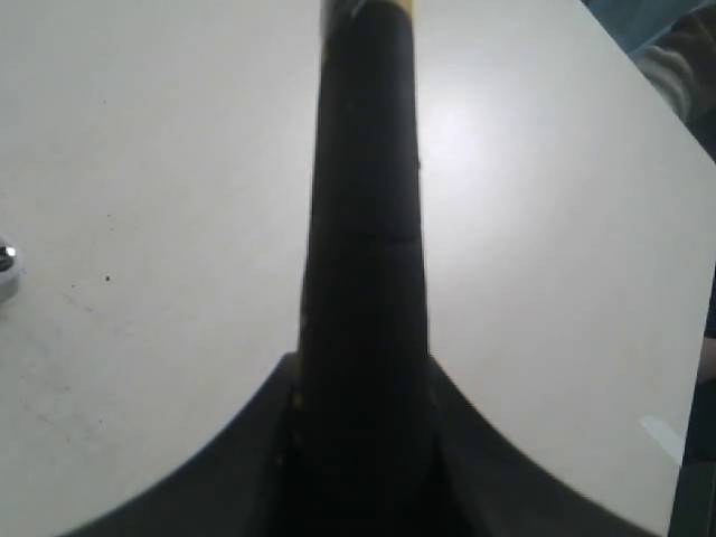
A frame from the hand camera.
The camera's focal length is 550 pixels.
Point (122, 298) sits 22.9 centimetres from the camera.
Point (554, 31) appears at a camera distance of 54.2 centimetres.
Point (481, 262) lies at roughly 35.4 centimetres from the camera.
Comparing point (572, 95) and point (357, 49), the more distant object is point (572, 95).
